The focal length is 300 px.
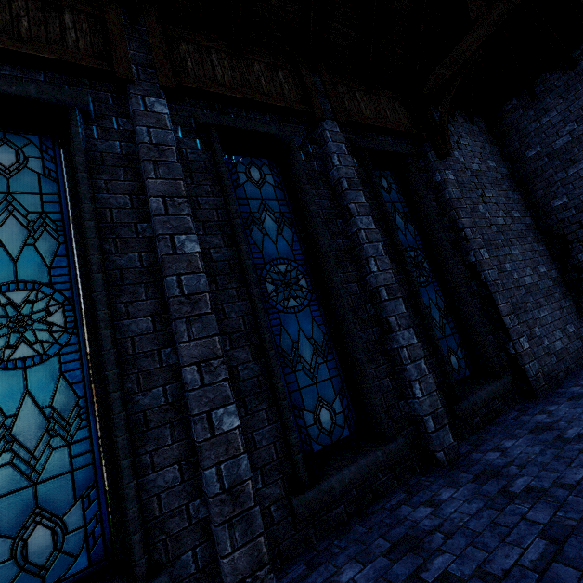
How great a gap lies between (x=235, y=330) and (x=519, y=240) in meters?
7.58

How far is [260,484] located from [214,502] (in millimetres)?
611

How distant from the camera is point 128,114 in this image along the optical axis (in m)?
3.88

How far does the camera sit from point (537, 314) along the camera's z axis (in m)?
6.63

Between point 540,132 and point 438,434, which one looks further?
point 540,132

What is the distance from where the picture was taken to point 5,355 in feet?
9.14

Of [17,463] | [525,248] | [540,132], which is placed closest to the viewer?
[17,463]

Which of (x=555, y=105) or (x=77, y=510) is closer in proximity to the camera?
(x=77, y=510)

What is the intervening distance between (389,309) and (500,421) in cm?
289

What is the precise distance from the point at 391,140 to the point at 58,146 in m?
6.03

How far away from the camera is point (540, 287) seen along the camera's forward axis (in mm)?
7101

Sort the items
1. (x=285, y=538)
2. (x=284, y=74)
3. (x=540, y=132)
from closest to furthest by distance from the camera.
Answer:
1. (x=285, y=538)
2. (x=284, y=74)
3. (x=540, y=132)

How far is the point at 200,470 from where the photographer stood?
2883 mm

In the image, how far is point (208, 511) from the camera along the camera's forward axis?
2.84 meters

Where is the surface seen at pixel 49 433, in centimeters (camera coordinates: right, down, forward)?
(-224, 131, 275)

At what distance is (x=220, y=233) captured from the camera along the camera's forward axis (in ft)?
12.9

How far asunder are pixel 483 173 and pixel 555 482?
7148mm

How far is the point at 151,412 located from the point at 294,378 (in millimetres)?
1779

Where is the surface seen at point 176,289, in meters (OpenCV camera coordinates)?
(-1.23, -0.03, 3.18)

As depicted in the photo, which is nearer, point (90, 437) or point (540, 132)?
point (90, 437)

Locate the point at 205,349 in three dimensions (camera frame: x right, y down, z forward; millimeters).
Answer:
(-901, 606, 3116)

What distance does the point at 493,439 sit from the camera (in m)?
4.46

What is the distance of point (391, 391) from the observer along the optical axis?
438 centimetres
